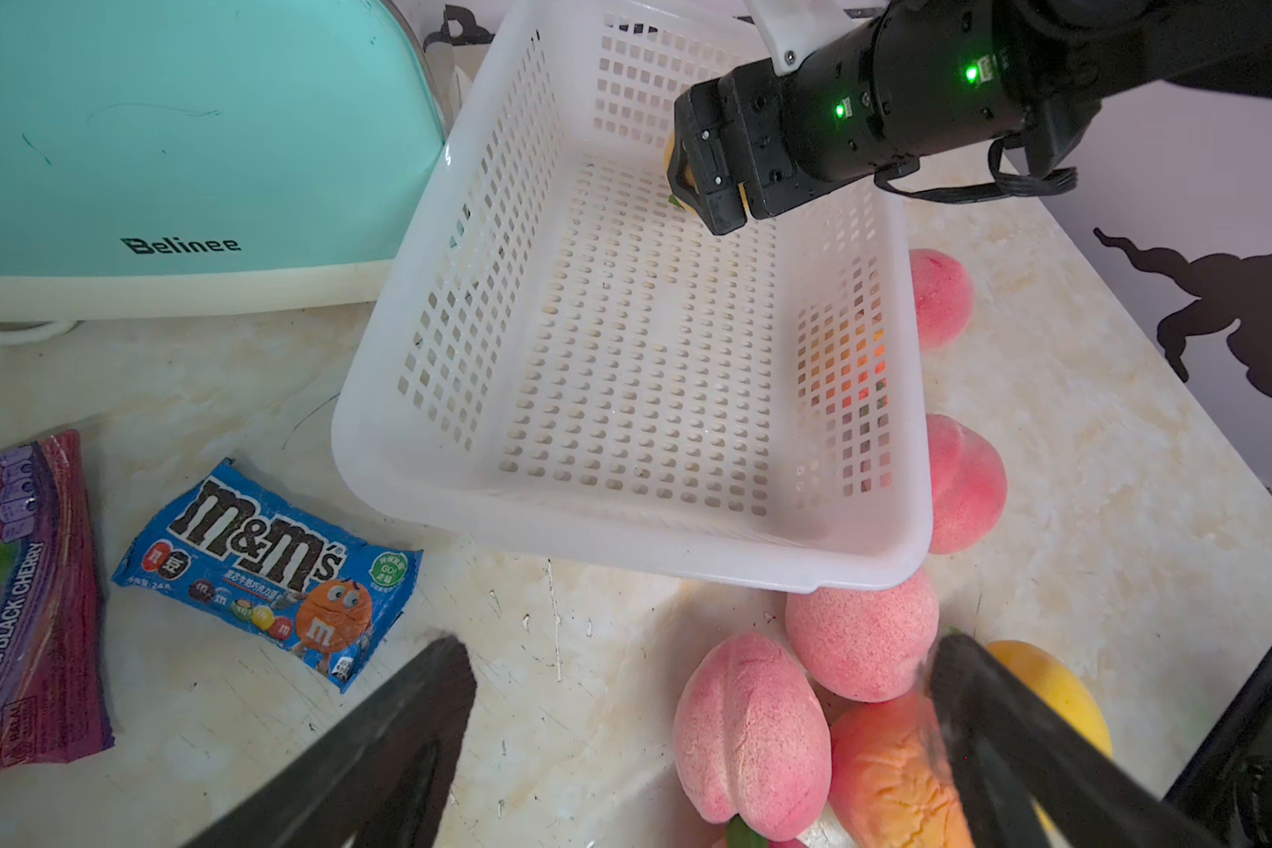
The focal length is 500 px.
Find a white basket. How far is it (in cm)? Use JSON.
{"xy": [618, 386], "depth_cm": 32.9}
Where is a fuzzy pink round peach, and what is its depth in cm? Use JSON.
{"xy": [752, 729], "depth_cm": 21.6}
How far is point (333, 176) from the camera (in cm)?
23.4
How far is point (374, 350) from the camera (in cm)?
20.1
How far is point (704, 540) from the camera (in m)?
0.21
